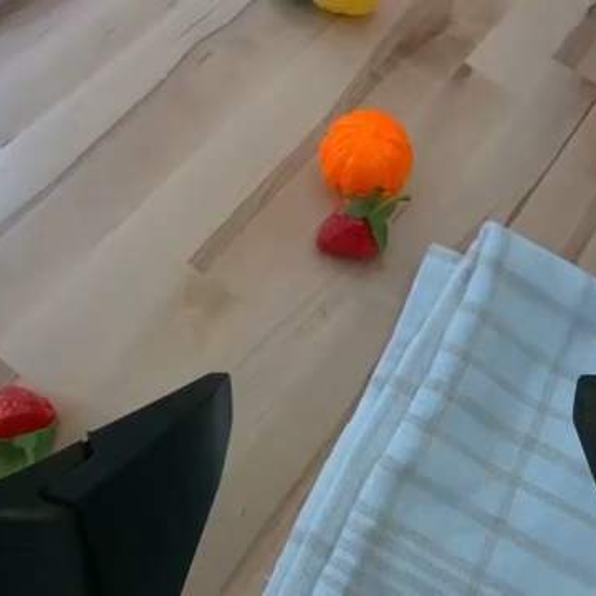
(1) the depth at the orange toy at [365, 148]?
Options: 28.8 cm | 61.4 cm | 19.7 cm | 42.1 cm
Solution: 28.8 cm
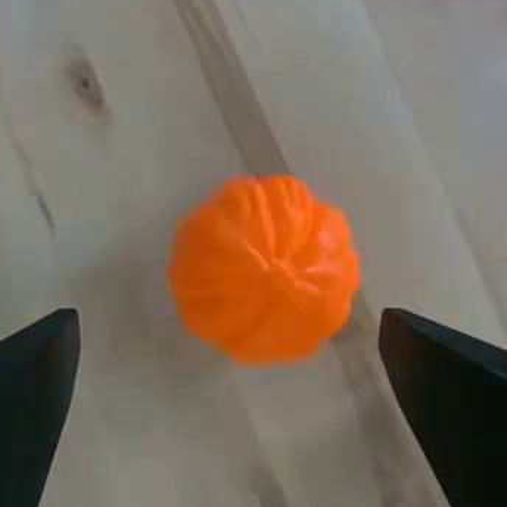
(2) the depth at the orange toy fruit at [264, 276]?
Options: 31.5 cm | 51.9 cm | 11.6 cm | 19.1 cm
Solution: 11.6 cm
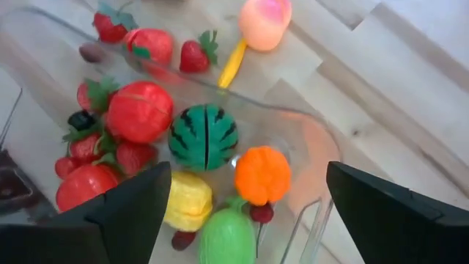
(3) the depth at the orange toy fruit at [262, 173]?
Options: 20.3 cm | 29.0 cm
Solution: 20.3 cm
